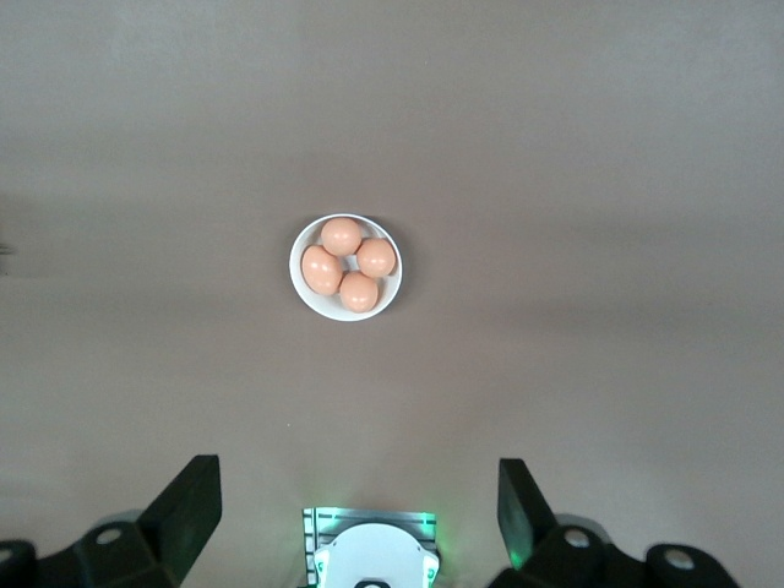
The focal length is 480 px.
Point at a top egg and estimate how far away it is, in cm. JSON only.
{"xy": [341, 233], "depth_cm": 48.3}
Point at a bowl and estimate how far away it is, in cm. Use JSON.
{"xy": [327, 306], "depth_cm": 52.9}
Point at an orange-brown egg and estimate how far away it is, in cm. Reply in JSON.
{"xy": [376, 254], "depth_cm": 49.0}
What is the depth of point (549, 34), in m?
0.45
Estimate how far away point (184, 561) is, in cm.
12.4
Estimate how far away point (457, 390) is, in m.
0.60
